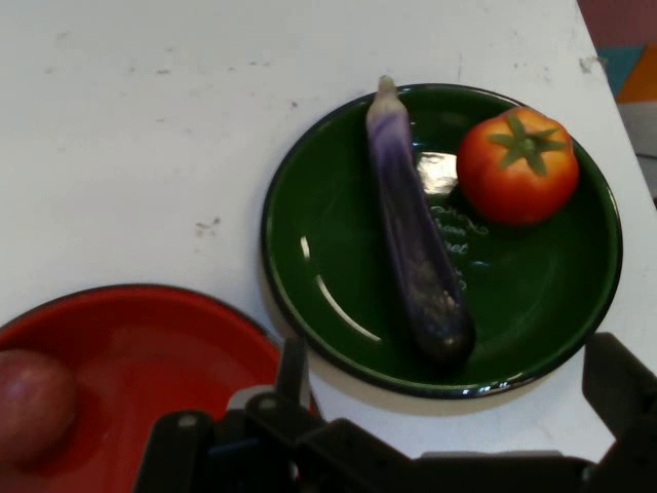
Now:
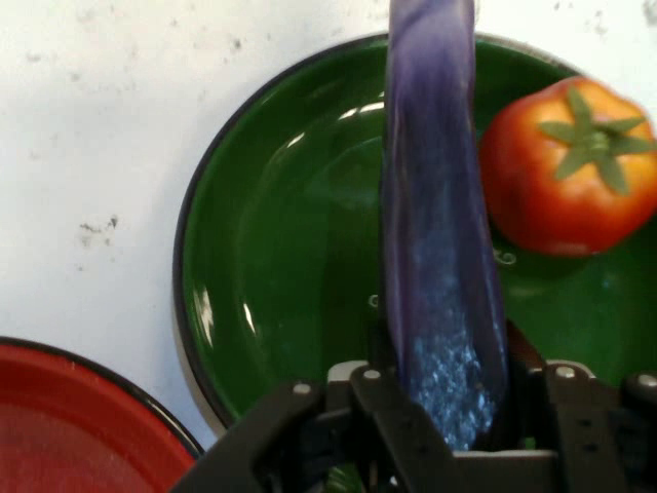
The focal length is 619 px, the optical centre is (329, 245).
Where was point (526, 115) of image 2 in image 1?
[482, 132]
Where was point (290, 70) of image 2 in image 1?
[329, 116]
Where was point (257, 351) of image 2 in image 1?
[315, 295]
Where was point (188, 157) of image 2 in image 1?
[264, 178]
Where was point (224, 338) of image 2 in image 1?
[294, 284]
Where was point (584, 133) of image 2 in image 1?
[519, 139]
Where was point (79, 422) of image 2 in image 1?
[206, 337]
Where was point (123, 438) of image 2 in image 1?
[234, 344]
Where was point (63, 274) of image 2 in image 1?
[187, 255]
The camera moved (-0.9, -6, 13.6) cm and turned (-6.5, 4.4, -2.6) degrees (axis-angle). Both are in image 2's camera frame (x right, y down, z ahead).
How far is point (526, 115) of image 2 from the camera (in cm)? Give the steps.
Match in image 1: (482, 132)
Lens distortion: small
Without the rotation = (482, 132) rotated by (6.5, -4.4, 2.6) degrees = (442, 66)
Shift in x = 442 - 526 = -84 px
Pixels from centre = 442 - 329 = 113 px
Depth = (focal length × move right - pixels from centre × move ahead) / shift = (619 × (-0.9) - 113 × 13.6) / (-84) = (-557.1 - 1536.8) / (-84) = -2093.9 / (-84) = 24.9 cm
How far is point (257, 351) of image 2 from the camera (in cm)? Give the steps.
Match in image 1: (315, 295)
Lens distortion: small
Without the rotation = (315, 295) rotated by (6.5, -4.4, 2.6) degrees = (267, 223)
Shift in y = 223 - 351 = -128 px
Pixels from centre = 223 - 245 = -22 px
Depth = (focal length × move down - pixels from centre × move ahead) / shift = (619 × (-6) - (-22) × 13.6) / (-128) = (-3714 - (-299.2)) / (-128) = -3414.8 / (-128) = 26.7 cm
